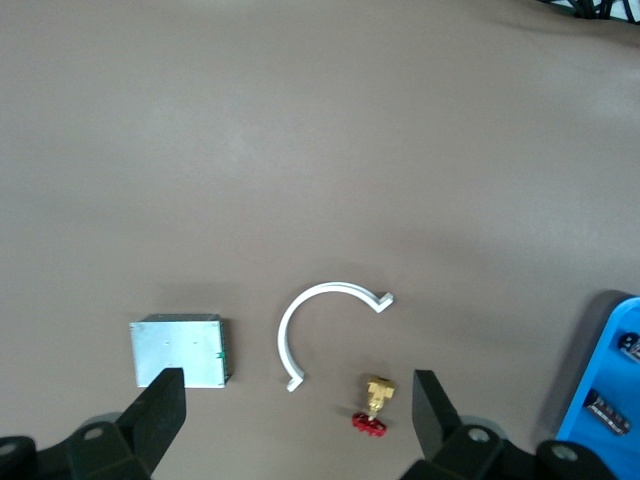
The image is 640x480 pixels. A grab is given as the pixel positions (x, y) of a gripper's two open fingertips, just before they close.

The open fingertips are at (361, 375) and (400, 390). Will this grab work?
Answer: Yes

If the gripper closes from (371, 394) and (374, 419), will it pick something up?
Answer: No

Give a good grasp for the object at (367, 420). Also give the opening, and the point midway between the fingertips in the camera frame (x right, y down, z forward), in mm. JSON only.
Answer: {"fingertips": [[360, 397], [387, 404]], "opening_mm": 41, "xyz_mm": [74, 227, 560]}

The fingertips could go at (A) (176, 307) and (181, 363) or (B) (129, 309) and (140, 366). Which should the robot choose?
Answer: A

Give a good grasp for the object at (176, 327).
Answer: [[172, 310], [172, 364]]

